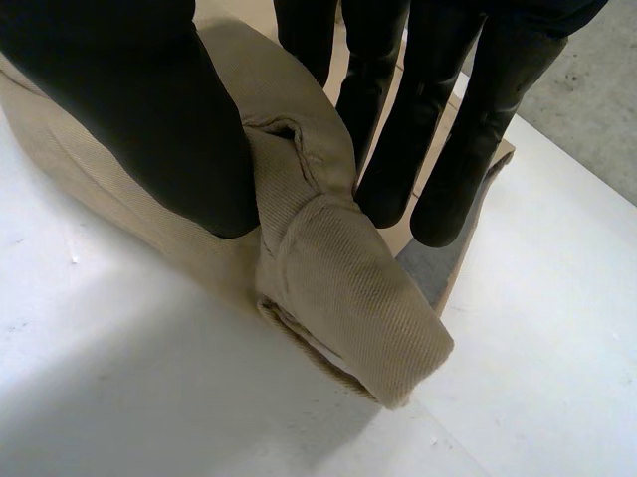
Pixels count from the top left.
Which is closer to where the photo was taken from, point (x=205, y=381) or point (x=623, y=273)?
point (x=205, y=381)

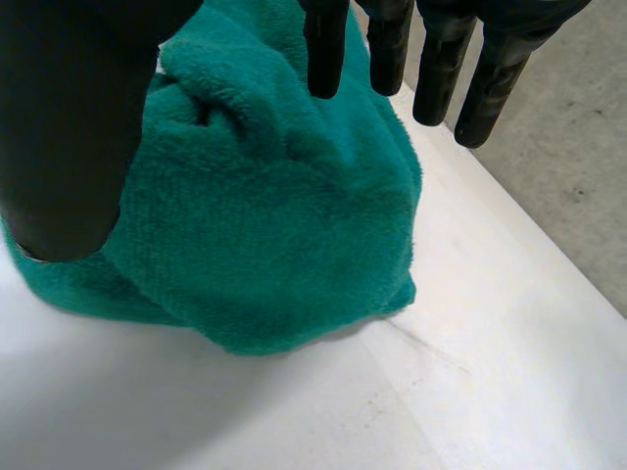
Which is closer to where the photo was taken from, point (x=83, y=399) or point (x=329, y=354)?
point (x=83, y=399)

